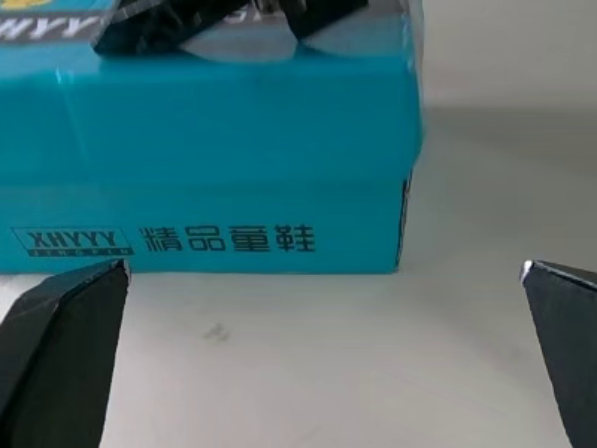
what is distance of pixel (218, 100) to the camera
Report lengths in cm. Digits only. 18.5
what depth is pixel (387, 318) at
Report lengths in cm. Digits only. 23.1
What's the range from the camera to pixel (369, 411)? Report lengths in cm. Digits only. 20.6
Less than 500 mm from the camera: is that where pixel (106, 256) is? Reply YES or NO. YES
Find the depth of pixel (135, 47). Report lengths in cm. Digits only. 19.0
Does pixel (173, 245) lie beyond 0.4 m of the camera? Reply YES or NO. NO
